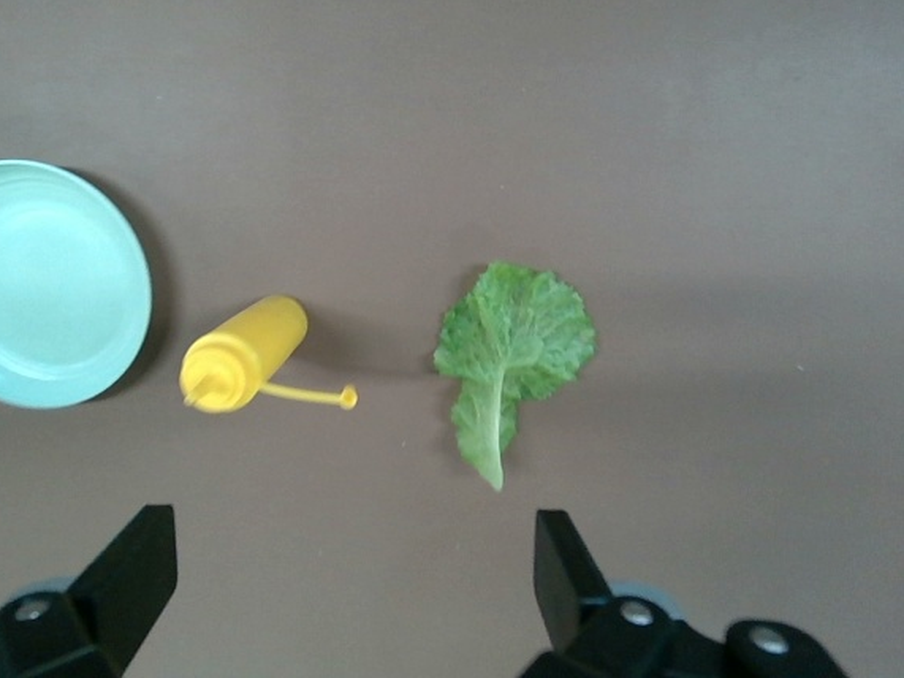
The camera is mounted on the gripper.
forward gap from the gripper tips along the tool axis to the lettuce leaf: 306 mm
the lettuce leaf left or right of hand: right
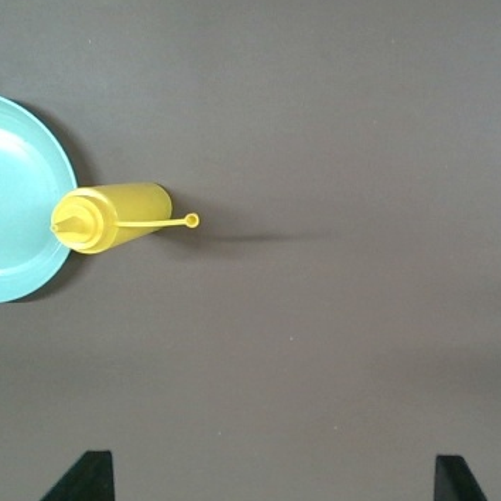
forward gap from the gripper tips along the tool axis to the yellow squeeze bottle: 240 mm
the yellow squeeze bottle left or right of hand: left
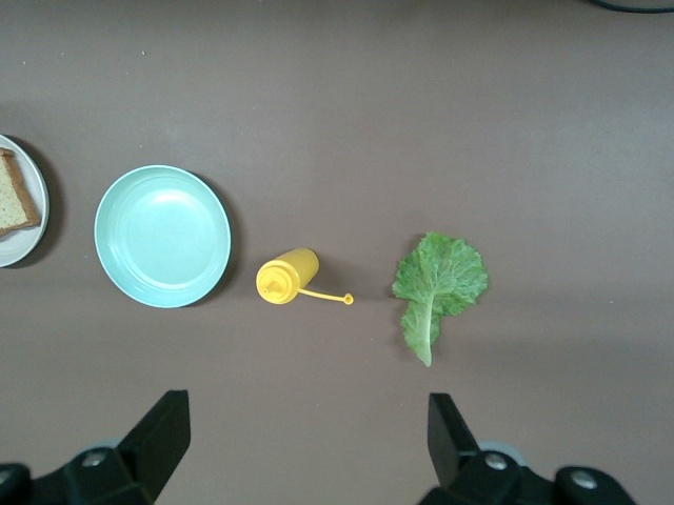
forward gap from the gripper tips along the tool axis to the lettuce: 370 mm
the lettuce left or right of hand: right
